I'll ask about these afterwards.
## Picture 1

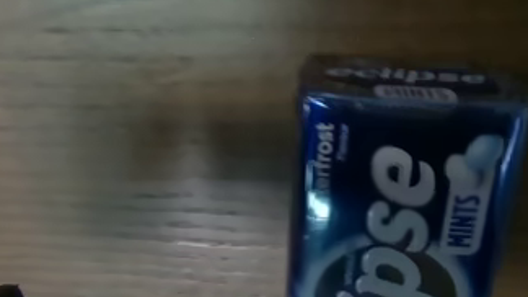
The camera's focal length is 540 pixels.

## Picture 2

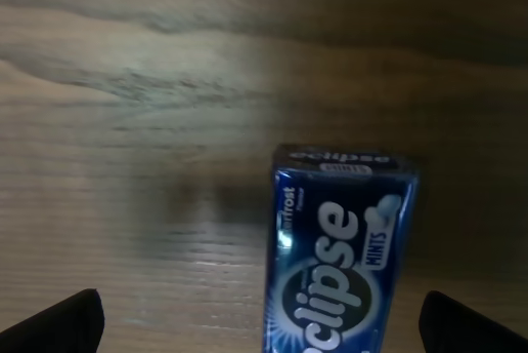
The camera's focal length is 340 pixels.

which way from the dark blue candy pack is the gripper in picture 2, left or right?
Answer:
Left.
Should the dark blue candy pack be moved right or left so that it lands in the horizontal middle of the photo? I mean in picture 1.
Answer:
Left.
